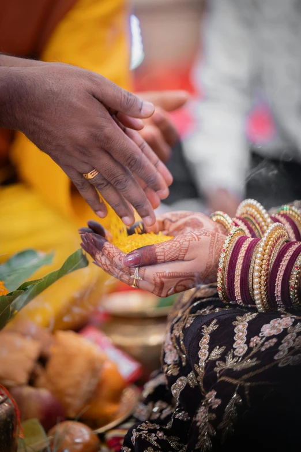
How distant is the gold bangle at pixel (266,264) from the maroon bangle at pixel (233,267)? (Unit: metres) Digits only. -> 0.029
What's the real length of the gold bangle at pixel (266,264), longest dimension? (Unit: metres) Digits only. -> 0.075
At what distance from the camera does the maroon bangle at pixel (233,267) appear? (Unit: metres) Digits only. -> 0.524
